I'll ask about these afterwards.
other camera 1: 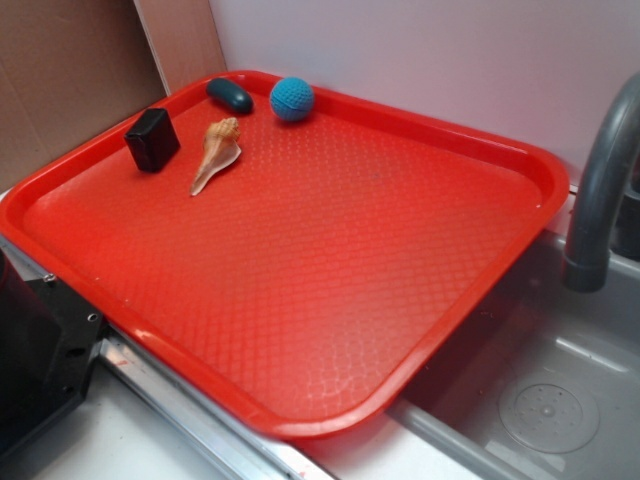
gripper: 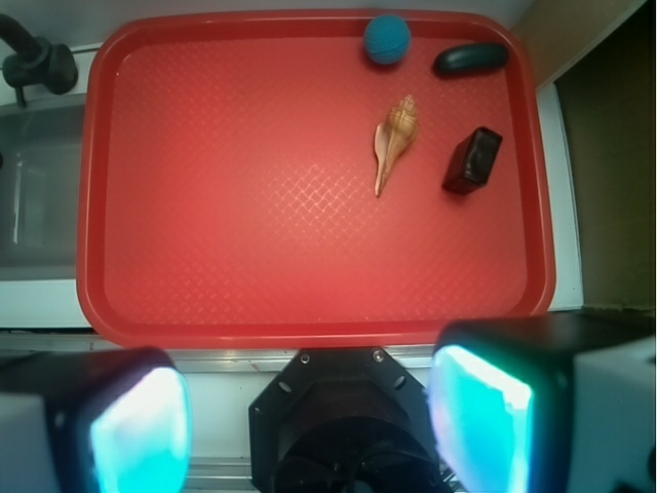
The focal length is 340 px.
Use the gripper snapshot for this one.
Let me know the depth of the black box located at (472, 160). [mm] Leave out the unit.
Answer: 258
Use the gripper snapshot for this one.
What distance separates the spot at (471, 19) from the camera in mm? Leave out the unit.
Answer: 299
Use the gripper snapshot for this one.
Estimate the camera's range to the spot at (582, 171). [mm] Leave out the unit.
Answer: 300
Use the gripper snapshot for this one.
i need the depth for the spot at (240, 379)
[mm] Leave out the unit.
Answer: 293
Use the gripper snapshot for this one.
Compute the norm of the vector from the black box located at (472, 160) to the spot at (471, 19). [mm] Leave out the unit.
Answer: 155
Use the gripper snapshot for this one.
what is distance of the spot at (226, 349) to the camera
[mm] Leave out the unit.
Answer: 277
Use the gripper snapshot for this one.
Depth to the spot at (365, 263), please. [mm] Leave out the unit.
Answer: 291
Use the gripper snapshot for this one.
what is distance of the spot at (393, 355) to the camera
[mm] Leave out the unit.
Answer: 279
